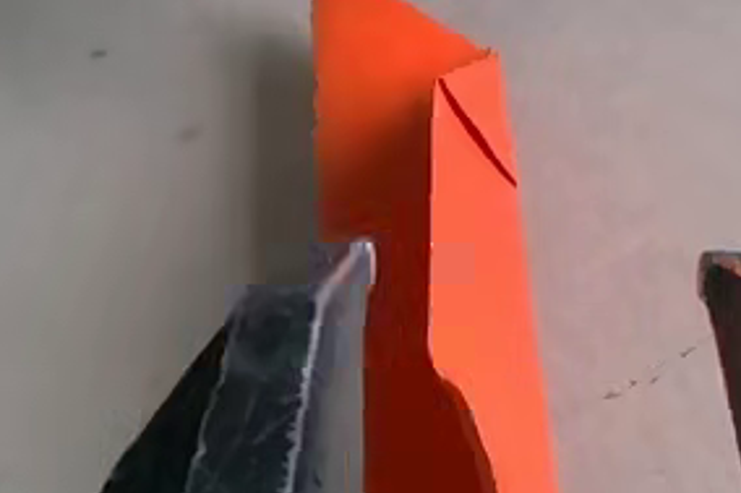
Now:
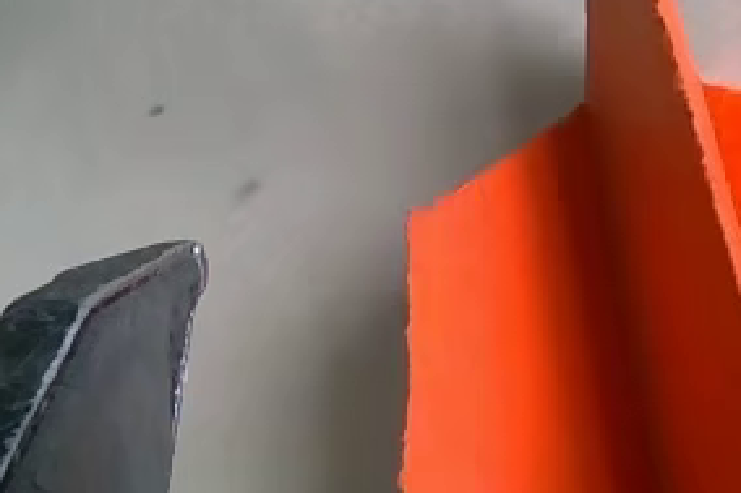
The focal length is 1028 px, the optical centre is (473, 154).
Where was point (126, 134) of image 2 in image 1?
[63, 68]
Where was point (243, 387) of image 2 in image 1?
[182, 292]
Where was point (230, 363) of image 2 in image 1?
[170, 272]
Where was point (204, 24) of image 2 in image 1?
out of view
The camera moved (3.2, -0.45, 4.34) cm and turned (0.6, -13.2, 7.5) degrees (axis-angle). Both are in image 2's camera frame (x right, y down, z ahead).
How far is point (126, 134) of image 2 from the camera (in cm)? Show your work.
Match in image 1: (63, 68)
Lens distortion: small
Without the rotation = (63, 68) rotated by (-0.6, 13.2, -7.5) degrees = (312, 120)
Parallax in x = 312 - 126 = 186 px
Pixels from centre = 312 - 473 = -161 px
Depth = (focal length × move right - pixels from centre × move ahead) / parallax = (1028 × 3.2 - (-161) × 4.34) / 186 = (3289.6 - (-698.74)) / 186 = 3988.34 / 186 = 21.4 cm
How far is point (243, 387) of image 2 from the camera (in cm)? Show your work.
Match in image 1: (182, 292)
Lens distortion: small
Without the rotation = (182, 292) rotated by (-0.6, 13.2, -7.5) degrees = (446, 318)
Parallax in x = 446 - 243 = 203 px
Pixels from centre = 446 - 473 = -27 px
Depth = (focal length × move right - pixels from centre × move ahead) / parallax = (1028 × 3.2 - (-27) × 4.34) / 203 = (3289.6 - (-117.18)) / 203 = 3406.78 / 203 = 16.8 cm
